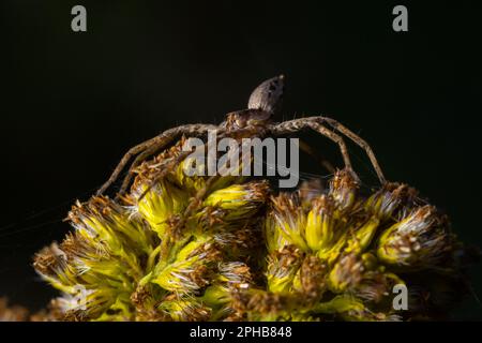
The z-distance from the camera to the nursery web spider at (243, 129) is 10.2cm.
